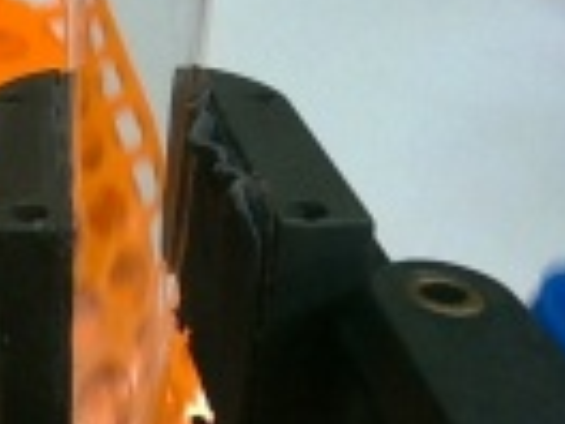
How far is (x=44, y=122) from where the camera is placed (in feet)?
0.297

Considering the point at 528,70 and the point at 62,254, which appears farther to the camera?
the point at 528,70

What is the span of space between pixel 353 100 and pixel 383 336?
28.9 centimetres

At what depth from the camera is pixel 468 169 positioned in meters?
0.348

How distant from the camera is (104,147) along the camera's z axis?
78mm

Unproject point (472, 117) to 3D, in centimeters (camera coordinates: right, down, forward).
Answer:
(6.8, -3.6, 37.2)

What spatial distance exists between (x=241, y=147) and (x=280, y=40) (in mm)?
295

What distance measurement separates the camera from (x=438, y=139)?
1.165 ft

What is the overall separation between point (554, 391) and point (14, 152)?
0.048 metres

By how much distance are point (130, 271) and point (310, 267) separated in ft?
0.059

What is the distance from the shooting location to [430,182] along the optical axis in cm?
33.6

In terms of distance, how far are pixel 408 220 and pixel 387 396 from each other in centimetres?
24.8

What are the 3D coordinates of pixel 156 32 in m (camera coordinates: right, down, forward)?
(-0.010, -0.014, 0.072)

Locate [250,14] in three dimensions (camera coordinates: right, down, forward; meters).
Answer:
(-0.013, -0.080, 0.382)

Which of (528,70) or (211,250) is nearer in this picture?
(211,250)

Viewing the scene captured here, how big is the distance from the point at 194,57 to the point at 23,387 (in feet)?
0.106

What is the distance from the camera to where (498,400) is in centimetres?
6.7

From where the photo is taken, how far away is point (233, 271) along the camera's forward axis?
0.269ft

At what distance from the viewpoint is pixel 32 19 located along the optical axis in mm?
257

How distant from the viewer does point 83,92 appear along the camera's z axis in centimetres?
7.5
